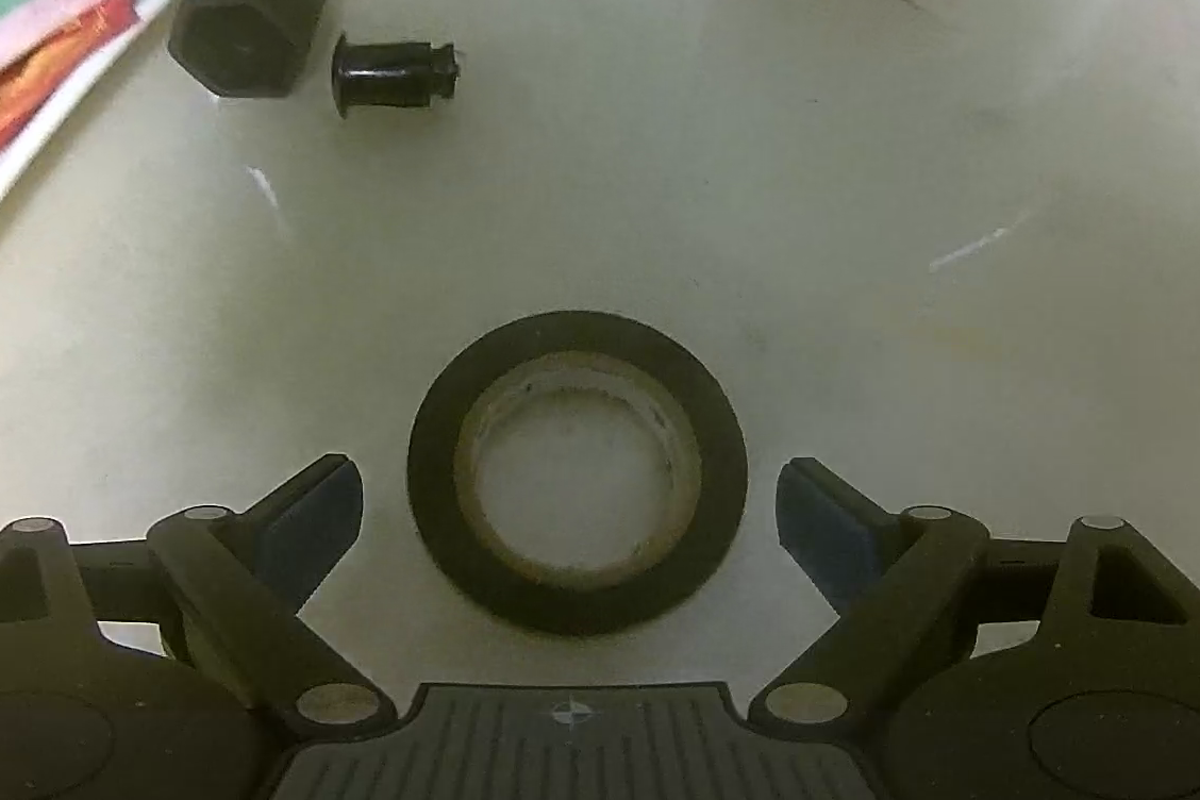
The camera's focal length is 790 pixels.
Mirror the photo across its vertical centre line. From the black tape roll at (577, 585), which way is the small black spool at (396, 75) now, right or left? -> Right
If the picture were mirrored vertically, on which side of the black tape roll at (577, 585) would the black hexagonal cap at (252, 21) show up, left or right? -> Left
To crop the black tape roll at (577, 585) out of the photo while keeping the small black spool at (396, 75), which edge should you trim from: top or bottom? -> Bottom
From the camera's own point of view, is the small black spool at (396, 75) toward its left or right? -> Left
